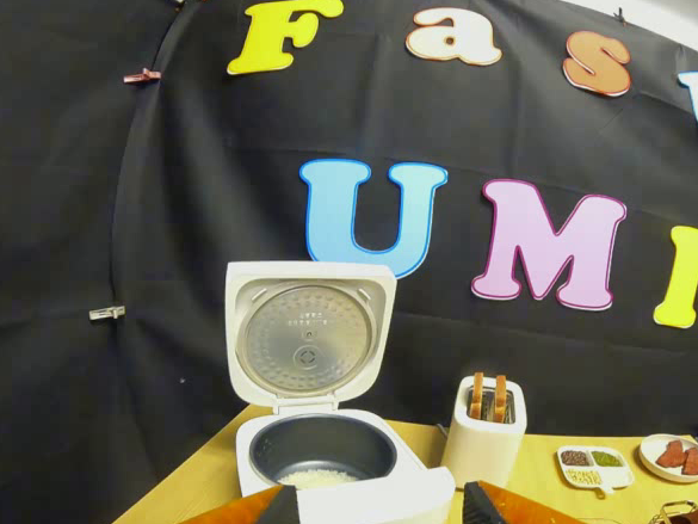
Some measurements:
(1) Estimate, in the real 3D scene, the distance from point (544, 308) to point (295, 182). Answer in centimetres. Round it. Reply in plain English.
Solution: About 67cm.
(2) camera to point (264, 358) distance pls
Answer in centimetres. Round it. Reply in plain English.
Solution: 53cm or so.
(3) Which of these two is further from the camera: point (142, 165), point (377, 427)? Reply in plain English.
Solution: Point (142, 165) is further.
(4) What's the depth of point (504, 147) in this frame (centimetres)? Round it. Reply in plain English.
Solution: Roughly 80cm from the viewpoint.
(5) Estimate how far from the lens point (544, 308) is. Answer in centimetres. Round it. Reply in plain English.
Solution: The depth is 78cm.
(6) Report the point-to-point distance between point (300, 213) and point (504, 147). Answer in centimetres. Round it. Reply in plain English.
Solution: Around 51cm.
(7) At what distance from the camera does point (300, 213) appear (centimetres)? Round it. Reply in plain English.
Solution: Roughly 89cm from the viewpoint.
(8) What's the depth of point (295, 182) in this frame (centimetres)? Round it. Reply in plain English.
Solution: The camera is 88cm from point (295, 182).
